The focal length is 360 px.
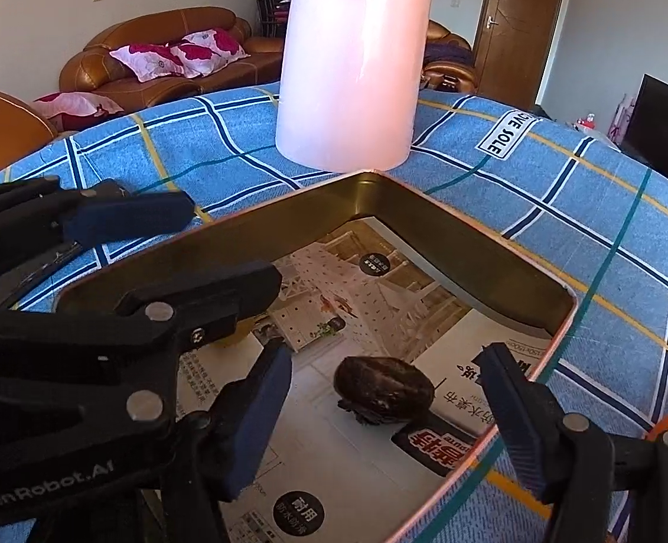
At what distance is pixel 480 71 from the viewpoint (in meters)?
3.523

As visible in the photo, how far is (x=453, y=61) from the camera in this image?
2828 millimetres

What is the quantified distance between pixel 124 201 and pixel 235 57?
2952 mm

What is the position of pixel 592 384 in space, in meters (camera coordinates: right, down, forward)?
(0.140, 0.066, 0.157)

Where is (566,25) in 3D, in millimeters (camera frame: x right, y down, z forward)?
(2459, -2729, 2688)

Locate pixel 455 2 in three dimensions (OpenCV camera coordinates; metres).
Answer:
(1.245, -2.994, 3.042)

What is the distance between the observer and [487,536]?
106 mm

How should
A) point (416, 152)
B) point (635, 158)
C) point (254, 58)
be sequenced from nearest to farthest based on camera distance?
point (416, 152) → point (635, 158) → point (254, 58)

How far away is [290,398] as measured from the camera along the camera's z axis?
15.4 centimetres

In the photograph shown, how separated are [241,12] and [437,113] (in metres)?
4.043

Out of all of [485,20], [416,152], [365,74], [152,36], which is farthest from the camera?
[485,20]

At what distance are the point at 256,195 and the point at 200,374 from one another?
0.492 ft

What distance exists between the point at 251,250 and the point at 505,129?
301mm

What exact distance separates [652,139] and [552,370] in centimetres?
189.8

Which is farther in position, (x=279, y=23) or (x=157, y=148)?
(x=279, y=23)

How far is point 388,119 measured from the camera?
0.296 metres

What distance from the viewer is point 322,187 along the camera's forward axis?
0.666ft

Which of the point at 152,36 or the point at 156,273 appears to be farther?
the point at 152,36

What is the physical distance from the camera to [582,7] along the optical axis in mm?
2247

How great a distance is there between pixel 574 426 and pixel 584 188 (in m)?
0.302

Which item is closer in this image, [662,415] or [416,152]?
[662,415]

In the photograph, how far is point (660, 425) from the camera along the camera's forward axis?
111mm

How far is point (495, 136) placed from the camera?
0.338 m
